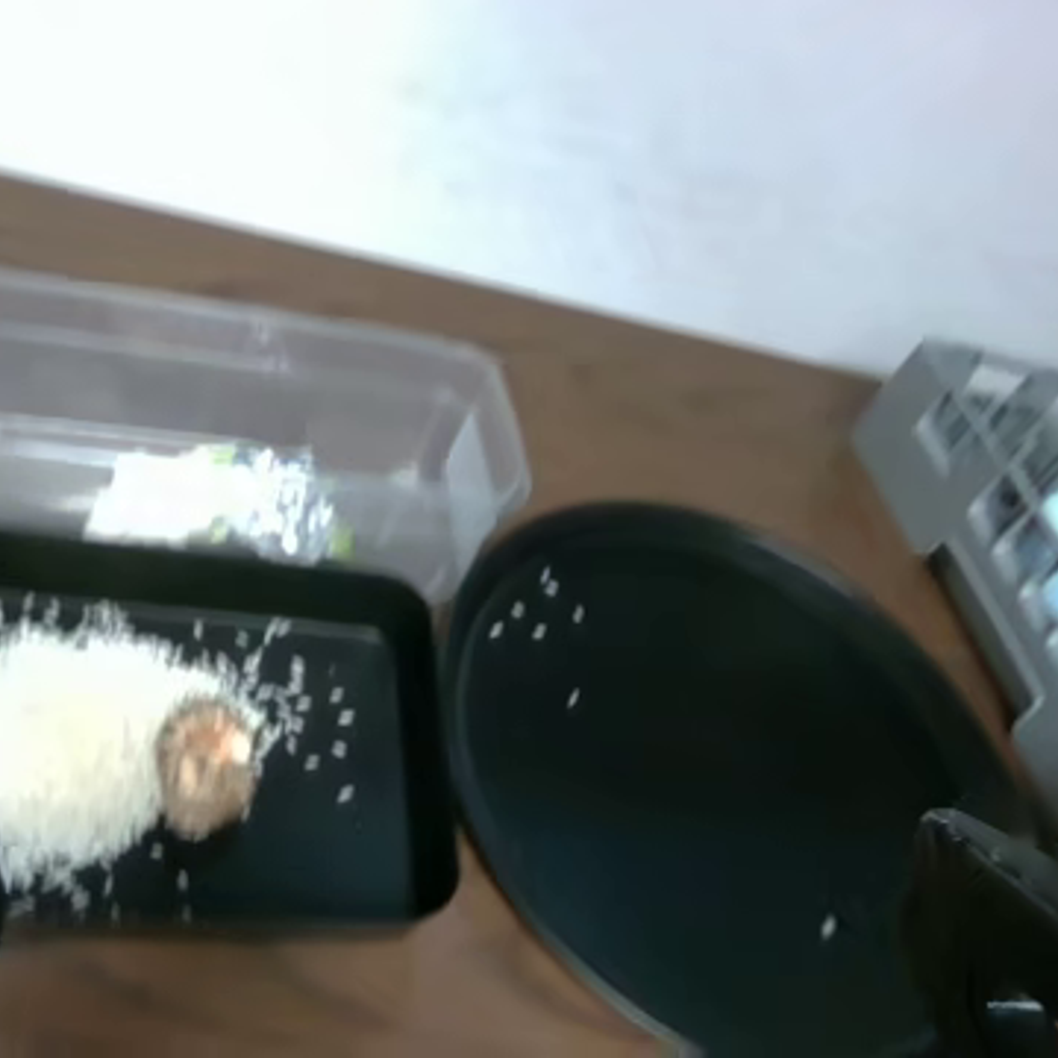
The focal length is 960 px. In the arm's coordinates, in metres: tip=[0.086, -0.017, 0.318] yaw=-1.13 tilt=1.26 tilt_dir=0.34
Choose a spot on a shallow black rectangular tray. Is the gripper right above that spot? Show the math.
Shallow black rectangular tray: at (330, 862)
Spot straight below the gripper: below the picture
Offset right in the picture ≈ 0.045 m
Offset up in the picture ≈ 0.157 m
Picture right, in the arm's axes = (cos(yaw), sin(yaw)) = (cos(-1.13), sin(-1.13)) = (0.427, -0.904)
Picture up, in the arm's axes = (-sin(yaw), cos(yaw)) = (0.904, 0.427)
Move = offset right × picture right + offset up × picture up = 0.045 × (0.427, -0.904) + 0.157 × (0.904, 0.427) = (0.161, 0.026) m
Target = tip + move = (0.086, -0.017) + (0.161, 0.026) = (0.247, 0.009) m
Distance to move = √(0.161² + 0.026²) = 0.163 m
Lined up (within 0.02 m)? 0.163 ≥ 0.02, so no
